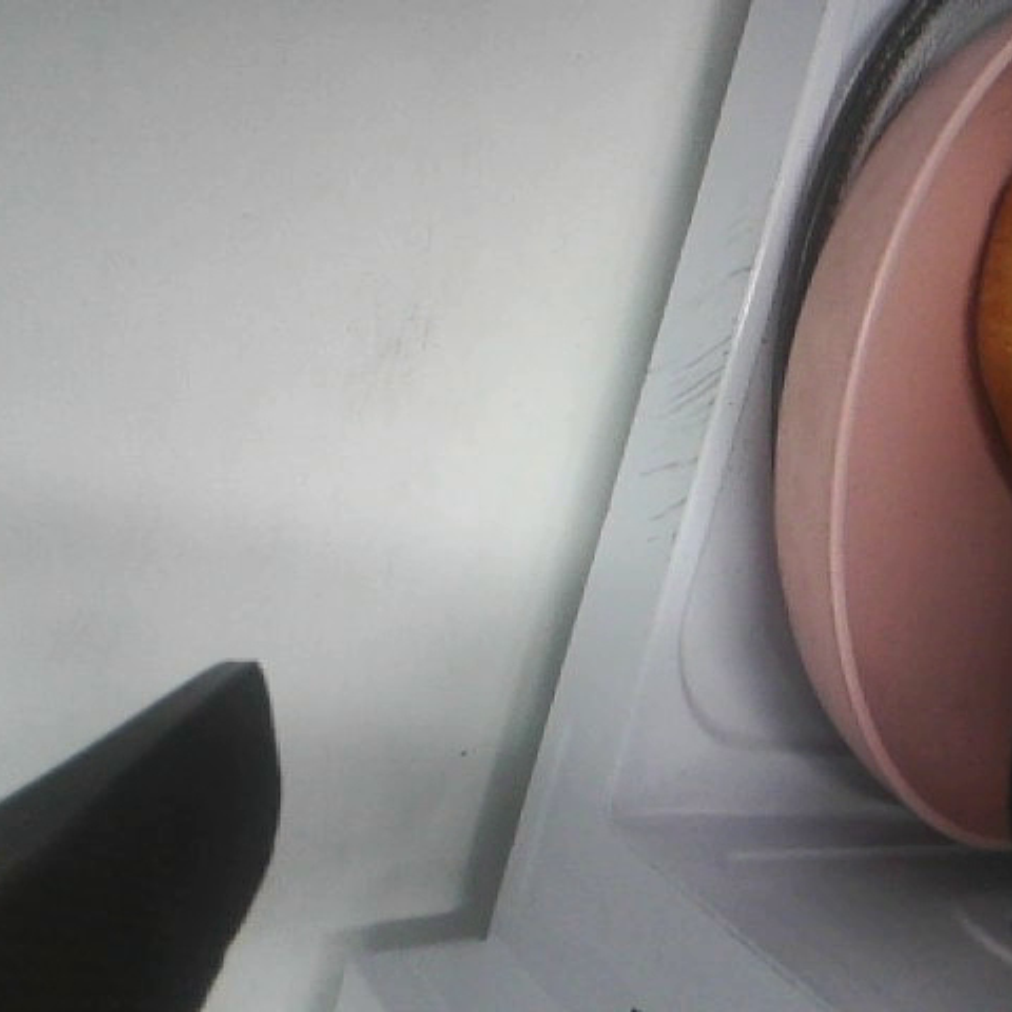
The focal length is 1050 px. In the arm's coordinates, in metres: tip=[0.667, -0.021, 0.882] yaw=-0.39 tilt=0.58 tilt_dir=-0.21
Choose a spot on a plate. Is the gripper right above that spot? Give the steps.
Plate: at (922, 549)
Going straight down, the gripper lands at: (308, 477)
Gap right in the picture ≈ 0.129 m
Gap up in the picture ≈ -0.024 m
Picture right, in the arm's axes = (cos(yaw), sin(yaw)) = (cos(-0.39), sin(-0.39)) = (0.925, -0.380)
Picture up, in the arm's axes = (-sin(yaw), cos(yaw)) = (0.380, 0.925)
Move = gap right · picture right + gap up · picture up = 0.129 · (0.925, -0.380) + (-0.024) · (0.380, 0.925) = (0.110, -0.071) m
Target = tip + move = (0.667, -0.021) + (0.110, -0.071) = (0.777, -0.092) m
Distance to move = √(0.110² + (-0.071)²) = 0.131 m
Lined up (within 0.02 m)? 0.131 ≥ 0.02, so no
